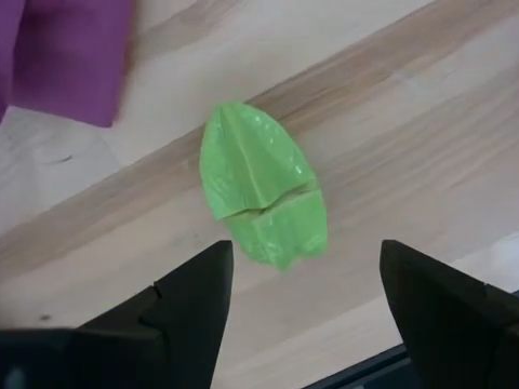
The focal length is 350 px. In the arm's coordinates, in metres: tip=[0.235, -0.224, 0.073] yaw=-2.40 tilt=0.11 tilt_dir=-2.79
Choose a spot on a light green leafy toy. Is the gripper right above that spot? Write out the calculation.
Light green leafy toy: at (264, 195)
Where the gripper would land: (293, 212)
Error right in the image ≈ -0.012 m
Error up in the image ≈ 0.007 m
Image right, in the arm's axes = (cos(yaw), sin(yaw)) = (cos(-2.40), sin(-2.40)) = (-0.737, -0.675)
Image up, in the arm's axes = (-sin(yaw), cos(yaw)) = (0.675, -0.737)
Move = error right · image right + error up · image up = -0.012 · (-0.737, -0.675) + 0.007 · (0.675, -0.737) = (0.014, 0.003) m
New position = tip + move = (0.235, -0.224) + (0.014, 0.003) = (0.249, -0.221) m
Distance to move = √(0.014² + 0.003²) = 0.014 m
Lined up (within 0.02 m)? 0.014 < 0.02, so yes
